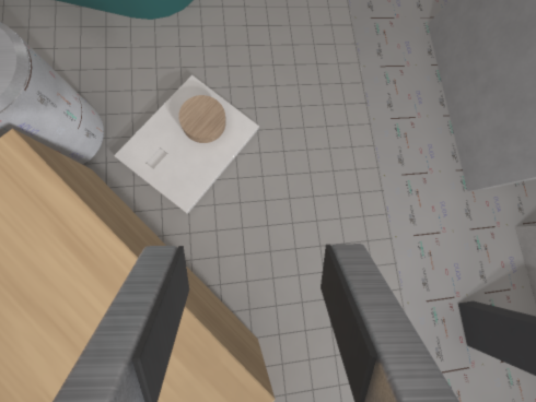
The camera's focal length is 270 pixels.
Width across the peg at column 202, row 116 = 4.4 centimetres
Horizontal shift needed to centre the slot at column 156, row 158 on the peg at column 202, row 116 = 5.8 centimetres
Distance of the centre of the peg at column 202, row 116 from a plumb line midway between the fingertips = 13.2 centimetres
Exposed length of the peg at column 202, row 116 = 1.4 centimetres
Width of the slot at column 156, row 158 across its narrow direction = 1.0 centimetres
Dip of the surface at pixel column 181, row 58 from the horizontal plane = 0 degrees
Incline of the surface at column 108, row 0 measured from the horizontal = 90 degrees
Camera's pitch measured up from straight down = 11 degrees
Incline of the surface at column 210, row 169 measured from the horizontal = 0 degrees
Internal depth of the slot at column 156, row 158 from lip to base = 0.3 centimetres
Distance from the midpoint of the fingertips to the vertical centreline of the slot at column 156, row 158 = 12.0 centimetres
